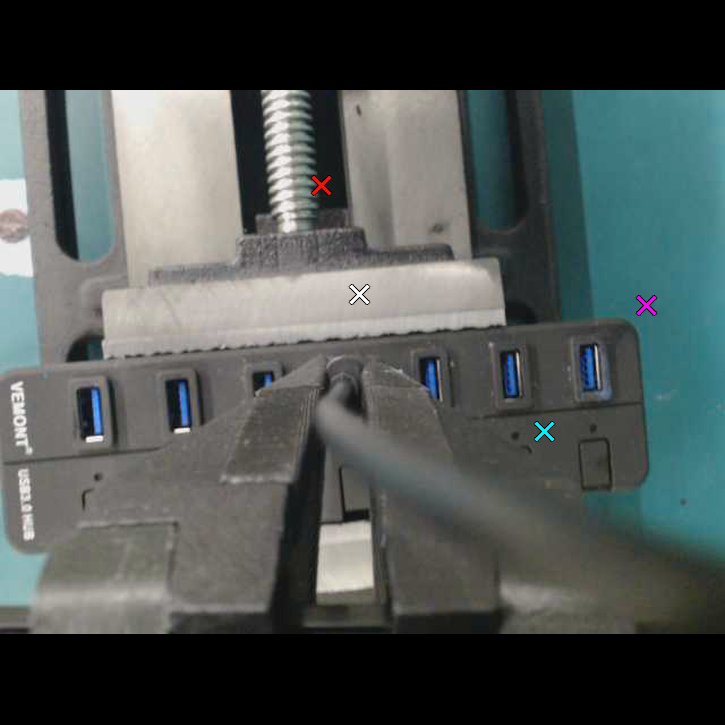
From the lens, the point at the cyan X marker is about 19 cm away.
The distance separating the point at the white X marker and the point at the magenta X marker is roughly 12 cm.
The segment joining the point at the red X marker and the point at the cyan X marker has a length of 9 cm.
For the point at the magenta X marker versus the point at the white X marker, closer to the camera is the point at the white X marker.
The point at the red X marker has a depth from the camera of 21 cm.
